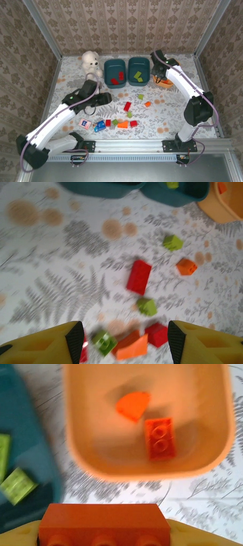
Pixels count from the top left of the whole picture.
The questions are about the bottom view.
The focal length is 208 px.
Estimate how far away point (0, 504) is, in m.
0.28
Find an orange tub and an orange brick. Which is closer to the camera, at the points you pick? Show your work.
Orange tub: pixel (82, 405), depth ≈ 27.1 cm
Orange brick: pixel (104, 529), depth ≈ 6.7 cm
Comparison: 6.7 < 27.1
Answer: orange brick
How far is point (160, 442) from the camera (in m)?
0.24
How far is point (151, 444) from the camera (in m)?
0.24
